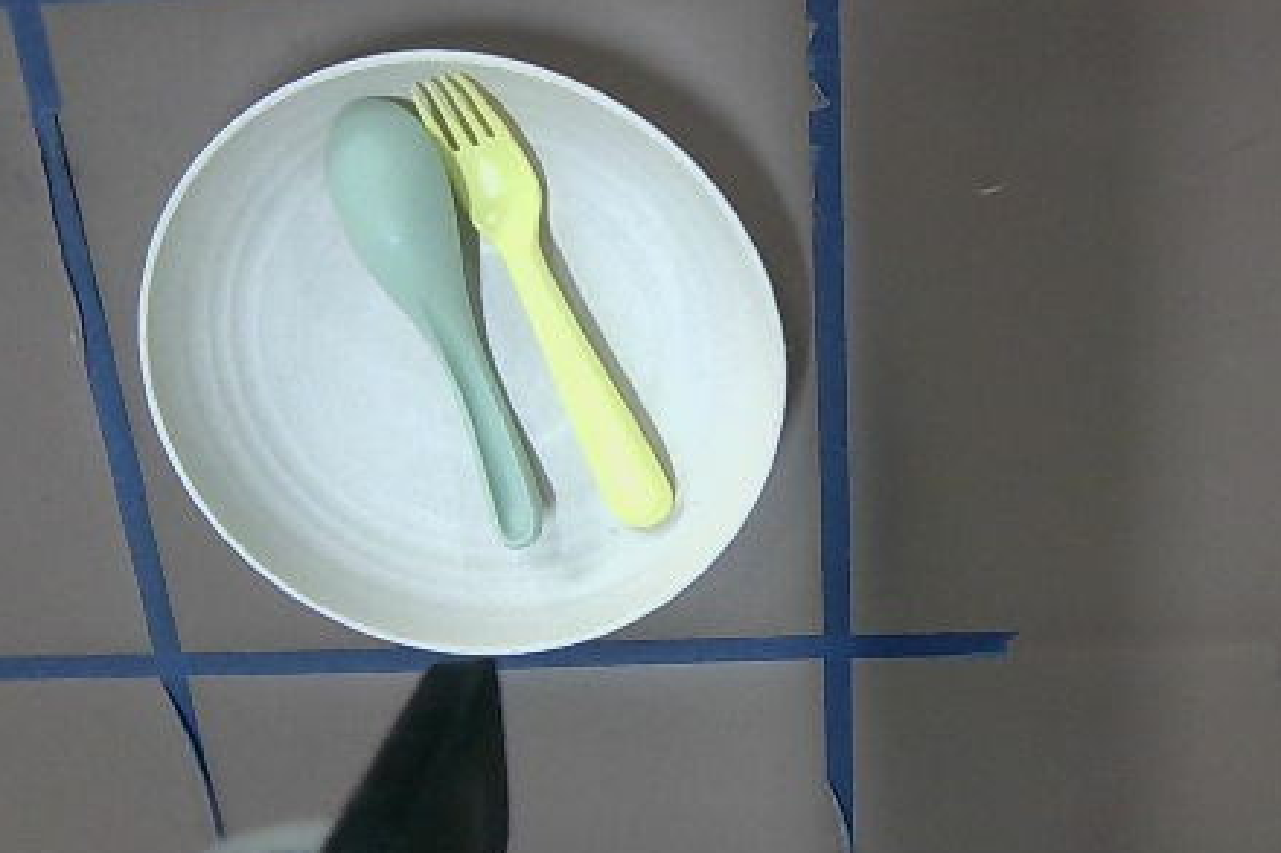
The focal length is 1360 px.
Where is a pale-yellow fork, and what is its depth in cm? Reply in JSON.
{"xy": [548, 336], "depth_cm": 43.3}
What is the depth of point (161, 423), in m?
0.424
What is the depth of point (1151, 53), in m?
0.411
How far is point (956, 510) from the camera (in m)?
0.467
